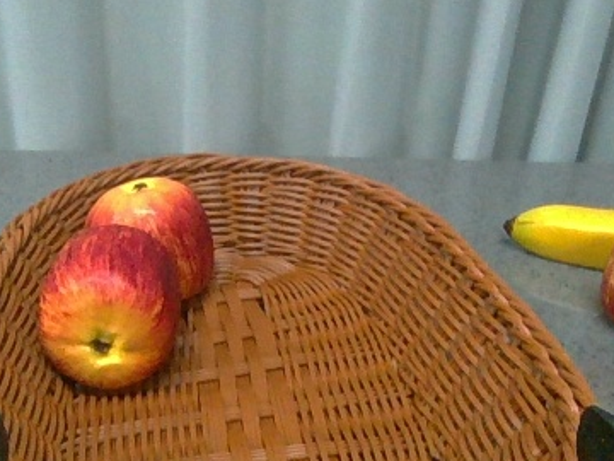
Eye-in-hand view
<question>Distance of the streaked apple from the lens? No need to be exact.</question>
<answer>29 cm or so.</answer>
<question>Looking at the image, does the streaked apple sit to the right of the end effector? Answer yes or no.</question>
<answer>no</answer>
